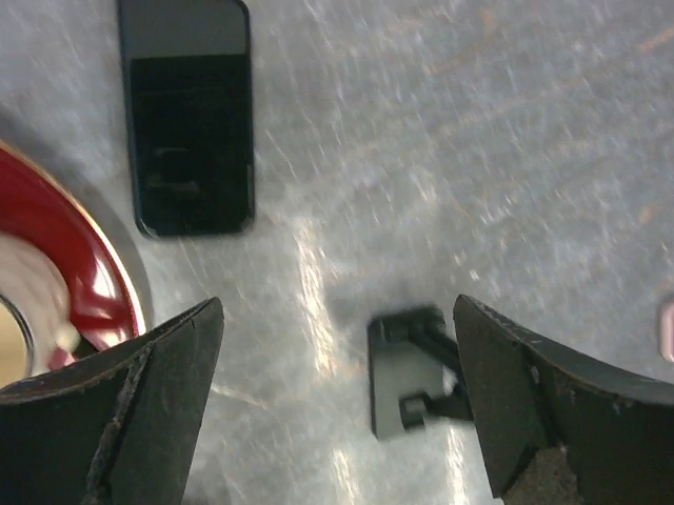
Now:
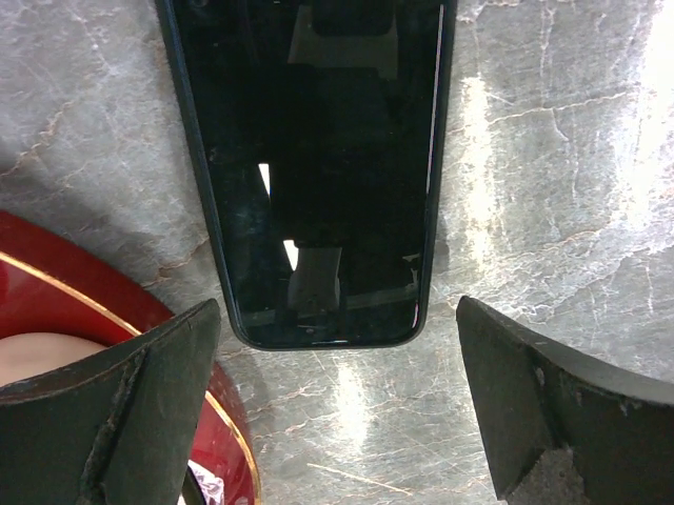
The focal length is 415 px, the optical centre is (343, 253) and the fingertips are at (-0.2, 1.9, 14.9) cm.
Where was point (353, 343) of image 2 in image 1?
[213, 234]
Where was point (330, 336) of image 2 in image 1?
[198, 227]
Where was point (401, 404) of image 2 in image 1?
[249, 304]
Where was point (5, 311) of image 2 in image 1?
out of view
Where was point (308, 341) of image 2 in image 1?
[183, 231]
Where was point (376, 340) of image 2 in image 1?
[227, 230]
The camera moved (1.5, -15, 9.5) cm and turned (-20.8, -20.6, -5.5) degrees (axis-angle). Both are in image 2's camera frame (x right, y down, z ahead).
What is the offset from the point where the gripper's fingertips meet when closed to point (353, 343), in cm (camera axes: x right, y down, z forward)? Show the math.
In image 1: (213, 234)
Lens distortion: small
Without the rotation = (213, 234) rotated by (20.8, 20.6, 5.5) degrees = (373, 70)
Disparity in y = 70 − 343 = -273 px
Pixels from centre = 70 − 253 = -183 px
Depth = (focal length × move down − pixels from centre × move ahead) / disparity = (415 × (-15) − (-183) × 9.5) / (-273) = (-6225 − (-1738.5)) / (-273) = -4486.5 / (-273) = 16.4 cm
Right of the camera = (x − centre x) × depth / focal length = (353 − 343) × 16.4 / 415 = 0.4 cm
Down from the camera = (y − centre y) × depth / focal length = (343 − 253) × 16.4 / 415 = 3.6 cm
From the fingertips = (right, down, depth) − fingertips = (0.4, 3.6, 16.4) − (-0.2, 1.9, 14.9) = (0.6, 1.7, 1.5) cm
Would closing now pinch that exact spot? no
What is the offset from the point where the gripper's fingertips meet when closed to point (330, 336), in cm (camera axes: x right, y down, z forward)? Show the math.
In image 1: (198, 227)
Lens distortion: small
Without the rotation = (198, 227) rotated by (20.8, 20.6, 5.5) degrees = (359, 62)
Disparity in y = 62 − 336 = -274 px
Pixels from centre = 62 − 253 = -191 px
Depth = (focal length × move down − pixels from centre × move ahead) / disparity = (415 × (-15) − (-191) × 9.5) / (-274) = (-6225 − (-1814.5)) / (-274) = -4410.5 / (-274) = 16.1 cm
Right of the camera = (x − centre x) × depth / focal length = (330 − 343) × 16.1 / 415 = -0.5 cm
Down from the camera = (y − centre y) × depth / focal length = (336 − 253) × 16.1 / 415 = 3.2 cm
From the fingertips = (right, down, depth) − fingertips = (-0.5, 3.2, 16.1) − (-0.2, 1.9, 14.9) = (-0.3, 1.3, 1.2) cm
Would closing now pinch that exact spot? maybe
